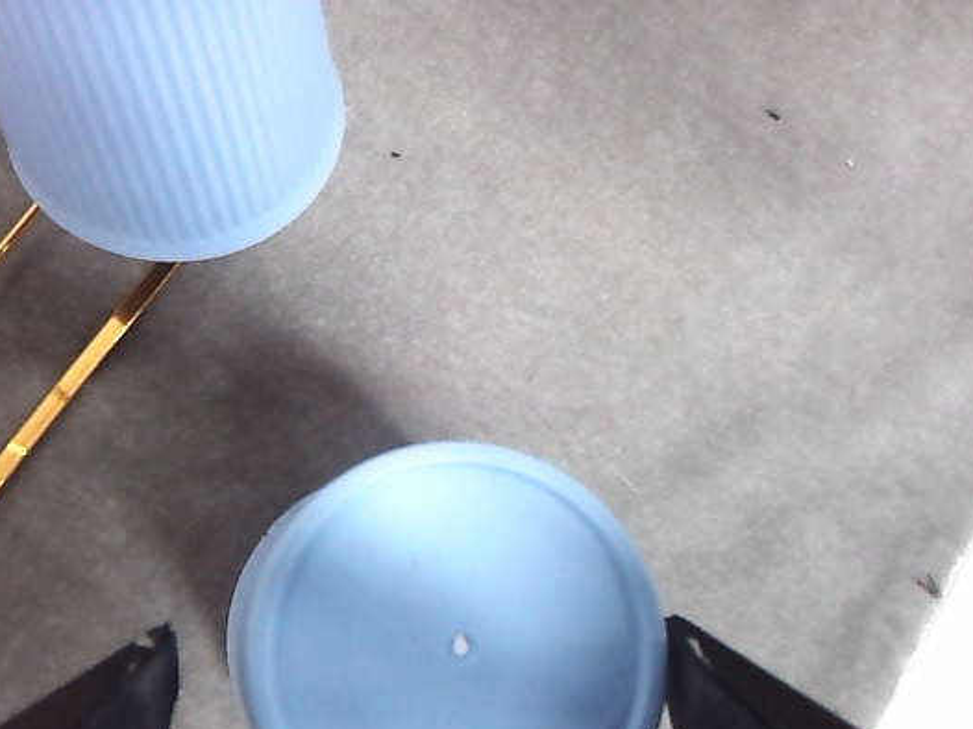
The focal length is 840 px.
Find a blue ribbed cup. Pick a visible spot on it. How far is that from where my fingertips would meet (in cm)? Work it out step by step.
Where the fingertips would meet: at (427, 647), depth ≈ 12.3 cm
Blue ribbed cup: at (174, 128), depth ≈ 17.2 cm
Ahead = object depth − fingertip depth = 17.2 − 12.3 = 4.9 cm
Right of the fingertips ≈ -5.1 cm
Down from the fingertips ≈ -9.4 cm
Total distance = √(ahead² + right² + down²) = √(4.9² + (-5.1)² + (-9.4)²) = 11.8 cm
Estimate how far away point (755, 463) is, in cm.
26.0
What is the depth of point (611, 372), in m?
0.26
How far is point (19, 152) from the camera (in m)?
0.19
